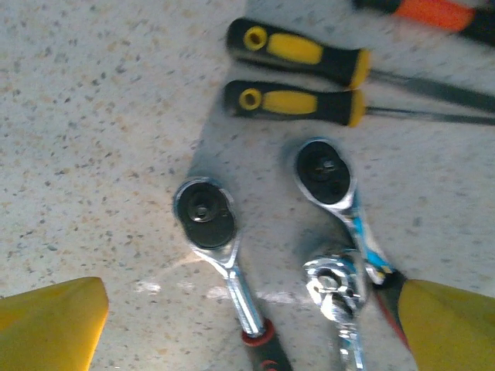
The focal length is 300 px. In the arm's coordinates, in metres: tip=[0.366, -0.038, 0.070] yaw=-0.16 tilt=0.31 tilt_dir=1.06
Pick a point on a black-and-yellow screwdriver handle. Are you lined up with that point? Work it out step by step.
Black-and-yellow screwdriver handle: at (255, 42)
Where the gripper would land: (240, 236)
Offset right in the image ≈ 0.006 m
Offset up in the image ≈ 0.085 m
Image right, in the arm's axes = (cos(yaw), sin(yaw)) = (cos(-0.16), sin(-0.16)) = (0.987, -0.159)
Image up, in the arm's axes = (-sin(yaw), cos(yaw)) = (0.159, 0.987)
Move = offset right × image right + offset up × image up = 0.006 × (0.987, -0.159) + 0.085 × (0.159, 0.987) = (0.019, 0.083) m
New position = tip + move = (0.366, -0.038) + (0.019, 0.083) = (0.385, 0.045) m
Distance to move = √(0.019² + 0.083²) = 0.085 m
Lined up (within 0.02 m)? 0.085 ≥ 0.02, so no
